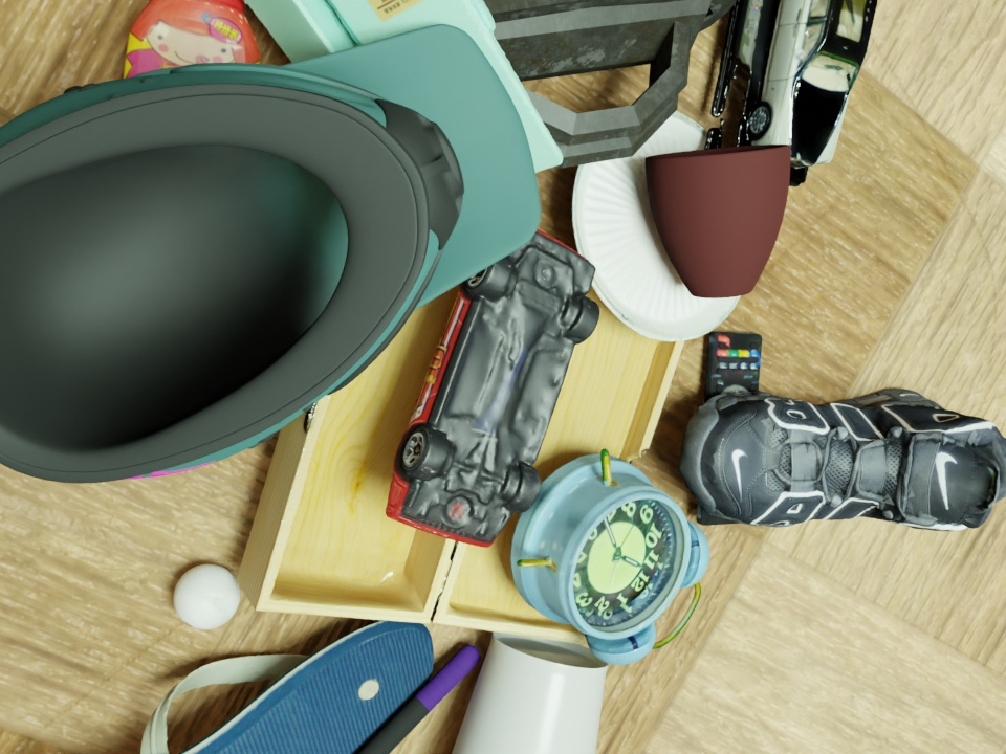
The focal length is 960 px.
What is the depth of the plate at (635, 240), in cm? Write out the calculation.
Opposite edges: (658, 128), (699, 338)
Actual size ≈ 14.2 cm
Size in pixels = √((699 - 658)² + (338 - 128)²) = 214 px
Depth = focal length × actual size / size in pixels = 960 × 14.2 / 214 = 63.7 cm
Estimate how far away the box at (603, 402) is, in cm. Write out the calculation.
Opposite edges: (247, 598), (682, 343)
Actual size ≈ 32.8 cm
Size in pixels = √((682 - 247)² + (598 - 343)²) = 504 px
Depth = focal length × actual size / size in pixels = 960 × 32.8 / 504 = 62.5 cm
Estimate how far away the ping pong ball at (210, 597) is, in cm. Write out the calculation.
Opposite edges: (172, 597), (241, 597)
Actual size ≈ 4.3 cm
Size in pixels = 241 - 172 = 69 px
Depth = focal length × actual size / size in pixels = 960 × 4.3 / 69 = 59.8 cm
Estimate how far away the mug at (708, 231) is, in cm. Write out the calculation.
Opposite edges: (717, 148), (716, 298)
Actual size ≈ 9.6 cm
Size in pixels = √((717 - 716)² + (298 - 148)²) = 150 px
Depth = focal length × actual size / size in pixels = 960 × 9.6 / 150 = 61.4 cm
